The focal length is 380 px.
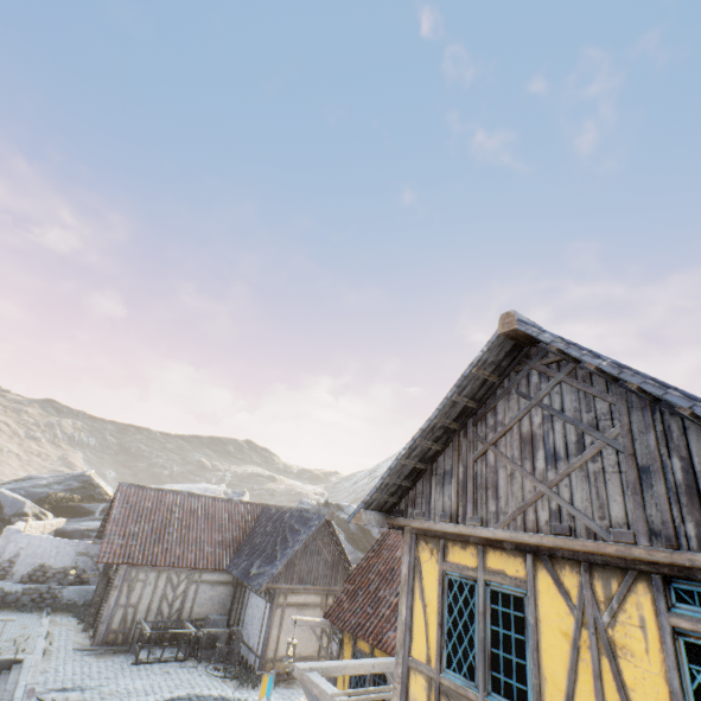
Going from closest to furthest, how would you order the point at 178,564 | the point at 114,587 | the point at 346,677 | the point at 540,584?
the point at 540,584 → the point at 346,677 → the point at 114,587 → the point at 178,564

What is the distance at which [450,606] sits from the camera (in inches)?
230

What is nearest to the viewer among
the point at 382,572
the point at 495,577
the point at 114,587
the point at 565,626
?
the point at 565,626

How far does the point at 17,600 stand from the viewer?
1865 centimetres

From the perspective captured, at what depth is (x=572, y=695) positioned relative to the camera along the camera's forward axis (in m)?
4.24

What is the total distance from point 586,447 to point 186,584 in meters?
18.8

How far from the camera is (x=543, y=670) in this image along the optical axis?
4560mm

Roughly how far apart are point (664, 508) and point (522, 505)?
162cm

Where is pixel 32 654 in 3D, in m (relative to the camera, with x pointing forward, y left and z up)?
(14.07, 11.45, -10.99)

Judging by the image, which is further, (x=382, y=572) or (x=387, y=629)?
(x=382, y=572)

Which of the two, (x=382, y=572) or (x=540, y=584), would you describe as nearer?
(x=540, y=584)

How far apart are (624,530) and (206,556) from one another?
19.0 meters

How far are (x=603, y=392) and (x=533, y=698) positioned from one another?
12.3ft

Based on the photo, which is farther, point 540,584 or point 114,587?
point 114,587

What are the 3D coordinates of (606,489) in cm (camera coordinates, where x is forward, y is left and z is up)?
(440, -299, -163)

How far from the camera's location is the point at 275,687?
1417 centimetres

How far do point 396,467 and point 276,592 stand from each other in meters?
12.4

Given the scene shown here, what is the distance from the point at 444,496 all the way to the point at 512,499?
4.20 feet

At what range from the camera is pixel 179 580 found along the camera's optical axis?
17274 mm

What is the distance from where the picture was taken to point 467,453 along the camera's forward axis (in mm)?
6162

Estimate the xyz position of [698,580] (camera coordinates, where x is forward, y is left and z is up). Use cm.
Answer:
(372, -343, -228)

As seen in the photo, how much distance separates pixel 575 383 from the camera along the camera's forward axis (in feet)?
16.6

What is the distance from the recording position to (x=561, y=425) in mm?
5080
